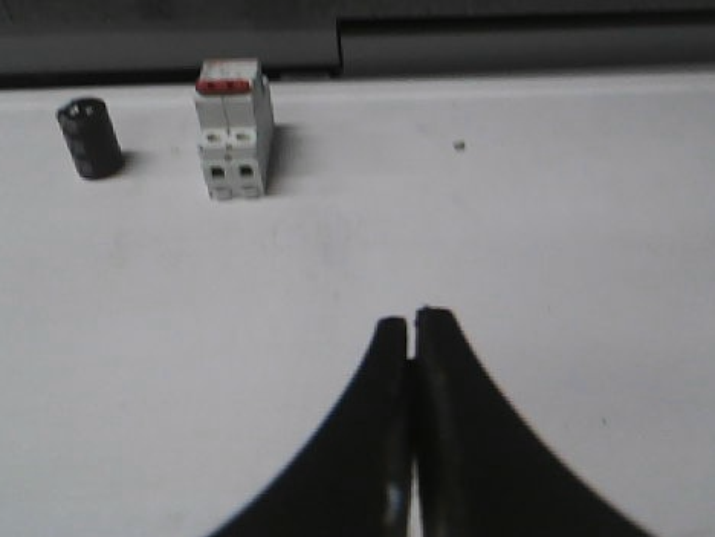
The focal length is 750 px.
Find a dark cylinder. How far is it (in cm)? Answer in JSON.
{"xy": [84, 121], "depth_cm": 47.1}
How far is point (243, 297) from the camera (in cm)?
41.7
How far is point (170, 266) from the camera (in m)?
0.436
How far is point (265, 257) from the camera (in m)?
0.441
